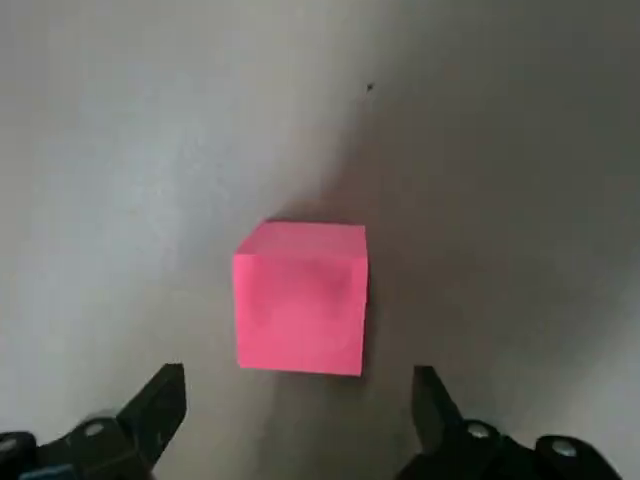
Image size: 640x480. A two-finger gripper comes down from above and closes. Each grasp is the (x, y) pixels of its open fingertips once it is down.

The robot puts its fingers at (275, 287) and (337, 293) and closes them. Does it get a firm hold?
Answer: No

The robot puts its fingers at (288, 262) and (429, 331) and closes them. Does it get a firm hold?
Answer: No

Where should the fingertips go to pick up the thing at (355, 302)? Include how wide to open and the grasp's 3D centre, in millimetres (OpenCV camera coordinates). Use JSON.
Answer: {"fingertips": [[231, 286], [383, 294]], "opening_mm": 80, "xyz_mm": [-8, 23, 202]}

